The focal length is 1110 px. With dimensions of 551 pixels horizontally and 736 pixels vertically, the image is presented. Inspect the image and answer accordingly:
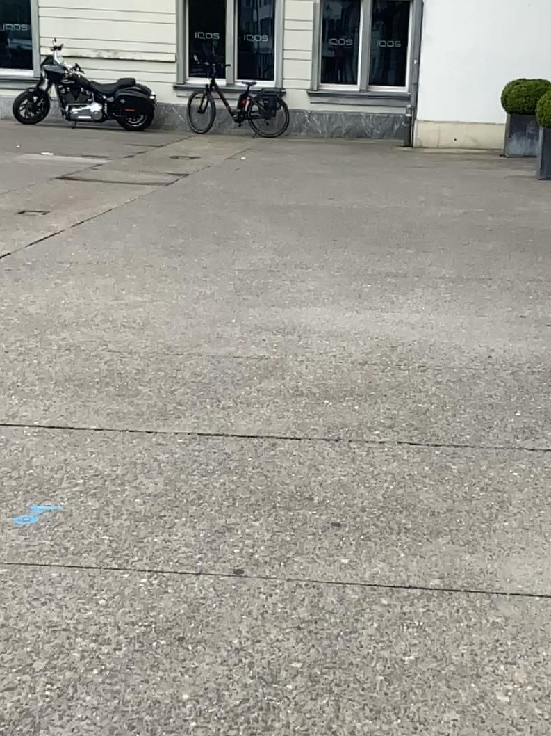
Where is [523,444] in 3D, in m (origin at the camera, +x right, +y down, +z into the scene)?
(0.90, 0.28, 3.99)

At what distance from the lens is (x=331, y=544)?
127 inches

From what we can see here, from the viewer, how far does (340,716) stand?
2382 millimetres

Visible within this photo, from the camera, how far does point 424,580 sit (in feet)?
9.83

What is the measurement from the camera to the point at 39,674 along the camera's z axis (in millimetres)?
2542

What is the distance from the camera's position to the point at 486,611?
283 centimetres

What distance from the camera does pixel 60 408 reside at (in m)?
4.40

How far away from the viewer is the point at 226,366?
4.98 m

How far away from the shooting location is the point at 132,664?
2.59 m

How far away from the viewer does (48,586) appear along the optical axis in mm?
2964

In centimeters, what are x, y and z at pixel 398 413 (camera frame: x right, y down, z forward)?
(49, 18, 434)
